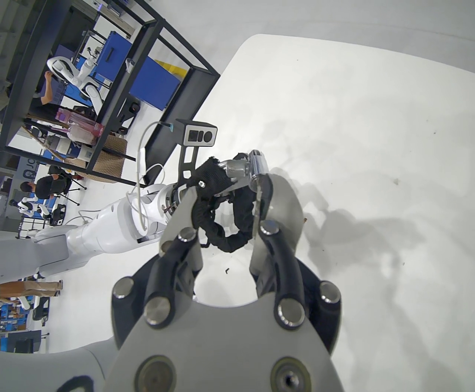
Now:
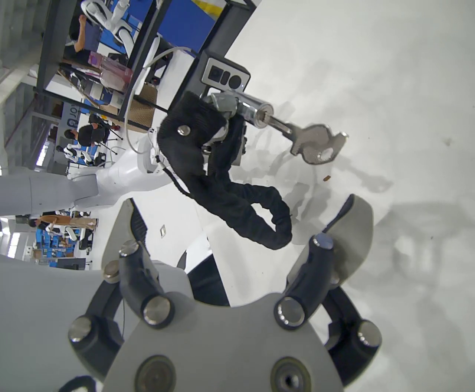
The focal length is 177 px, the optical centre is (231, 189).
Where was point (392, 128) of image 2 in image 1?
[345, 173]
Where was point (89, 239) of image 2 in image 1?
[44, 306]
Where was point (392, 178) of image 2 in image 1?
[354, 214]
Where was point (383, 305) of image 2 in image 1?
[373, 331]
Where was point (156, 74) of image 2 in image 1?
[123, 125]
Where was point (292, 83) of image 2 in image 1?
[258, 138]
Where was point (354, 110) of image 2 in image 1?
[312, 160]
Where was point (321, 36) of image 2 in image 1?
[276, 101]
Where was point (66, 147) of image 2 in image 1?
[20, 201]
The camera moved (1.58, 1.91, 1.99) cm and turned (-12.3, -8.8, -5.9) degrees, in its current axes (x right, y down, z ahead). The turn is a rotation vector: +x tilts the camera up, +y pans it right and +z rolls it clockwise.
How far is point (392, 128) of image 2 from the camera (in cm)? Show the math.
In image 1: (345, 173)
Lens distortion: too large to triangulate
Estimated depth ≈ 21.3 cm
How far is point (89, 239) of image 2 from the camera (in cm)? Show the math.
In image 1: (44, 306)
Lens distortion: too large to triangulate
Estimated depth ≈ 460.1 cm
